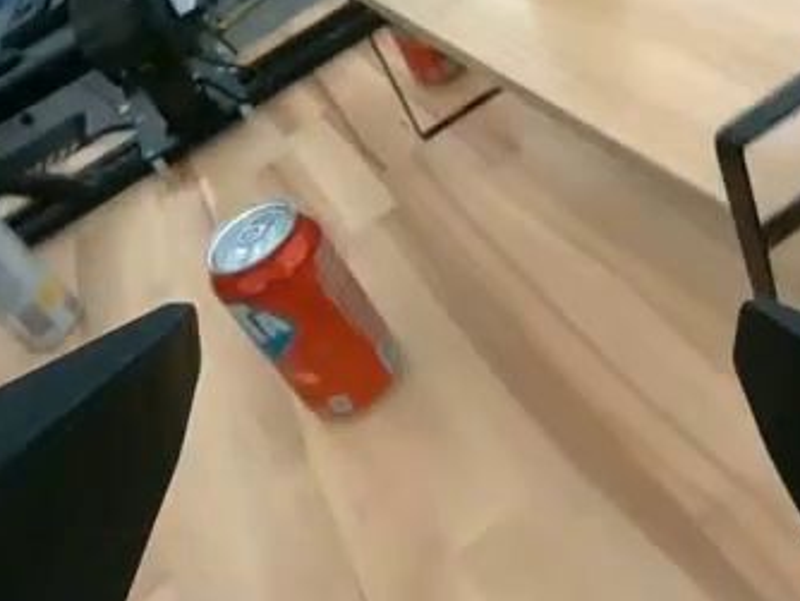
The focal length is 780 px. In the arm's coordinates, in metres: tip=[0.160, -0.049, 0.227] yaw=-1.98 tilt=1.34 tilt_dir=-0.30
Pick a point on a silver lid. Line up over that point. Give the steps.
Silver lid: pixel (257, 228)
Where the gripper would land: below the image
Offset right in the image ~ -0.150 m
Offset up in the image ~ 0.242 m
Image right, in the arm's axes = (cos(yaw), sin(yaw)) = (cos(-1.98), sin(-1.98)) = (-0.398, -0.917)
Image up, in the arm's axes = (-sin(yaw), cos(yaw)) = (0.917, -0.398)
Move = offset right * image right + offset up * image up = -0.150 * (-0.398, -0.917) + 0.242 * (0.917, -0.398) = (0.282, 0.041) m
New position = tip + move = (0.160, -0.049) + (0.282, 0.041) = (0.442, -0.008) m
Distance to move = sqrt(0.282**2 + 0.041**2) = 0.285 m
Lined up to begin with (within 0.02 m)? 0.285 >= 0.02, so no
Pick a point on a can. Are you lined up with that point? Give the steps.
Can: pixel (291, 290)
Where the gripper would land: below the image
Offset right in the image ~ -0.137 m
Offset up in the image ~ 0.211 m
Image right, in the arm's axes = (cos(yaw), sin(yaw)) = (cos(-1.98), sin(-1.98)) = (-0.398, -0.917)
Image up, in the arm's axes = (-sin(yaw), cos(yaw)) = (0.917, -0.398)
Move = offset right * image right + offset up * image up = -0.137 * (-0.398, -0.917) + 0.211 * (0.917, -0.398) = (0.248, 0.042) m
New position = tip + move = (0.160, -0.049) + (0.248, 0.042) = (0.408, -0.007) m
Distance to move = sqrt(0.248**2 + 0.042**2) = 0.252 m
Lined up (within 0.02 m)? 0.252 >= 0.02, so no
